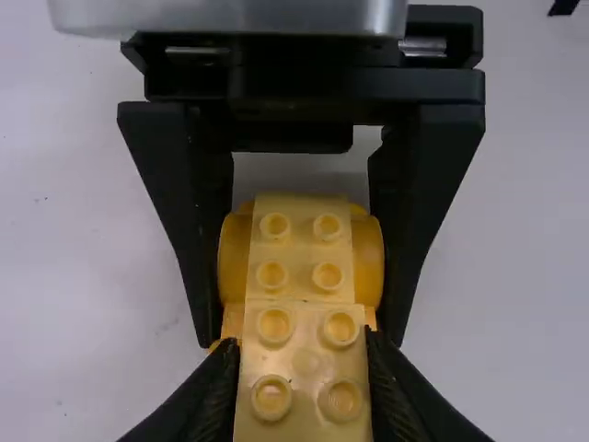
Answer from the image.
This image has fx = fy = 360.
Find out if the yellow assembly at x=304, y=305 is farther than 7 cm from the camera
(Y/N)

Y

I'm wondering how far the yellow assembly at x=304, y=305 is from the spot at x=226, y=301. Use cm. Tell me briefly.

Between the spot at x=226, y=301 and the yellow assembly at x=304, y=305, the distance is 3.4 cm.

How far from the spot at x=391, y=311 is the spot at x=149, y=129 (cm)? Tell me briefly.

The estimated distance from the spot at x=391, y=311 to the spot at x=149, y=129 is 8.9 cm.

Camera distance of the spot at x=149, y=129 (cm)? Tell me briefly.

The distance from the camera to the spot at x=149, y=129 is 9.2 cm.

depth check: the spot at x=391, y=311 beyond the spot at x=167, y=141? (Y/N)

Y

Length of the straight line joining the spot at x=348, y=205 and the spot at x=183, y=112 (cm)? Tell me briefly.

A string stretched from the spot at x=348, y=205 to the spot at x=183, y=112 would measure 5.6 cm.

